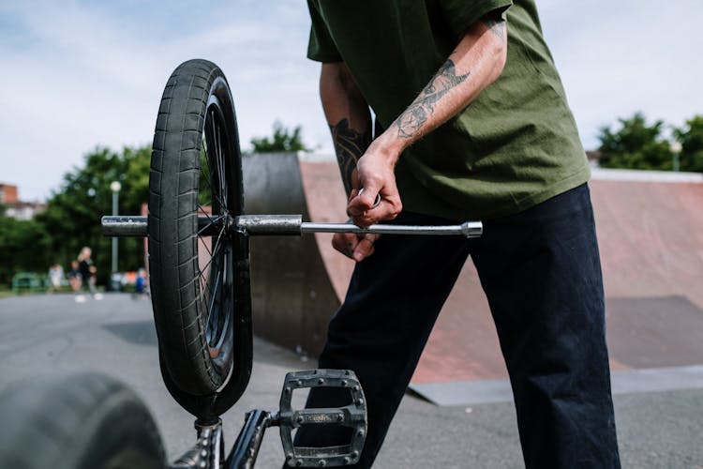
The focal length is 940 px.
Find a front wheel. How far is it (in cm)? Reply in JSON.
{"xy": [193, 243], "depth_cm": 134.5}
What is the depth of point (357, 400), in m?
1.642
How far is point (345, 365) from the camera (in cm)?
171.1
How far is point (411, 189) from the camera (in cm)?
172.3
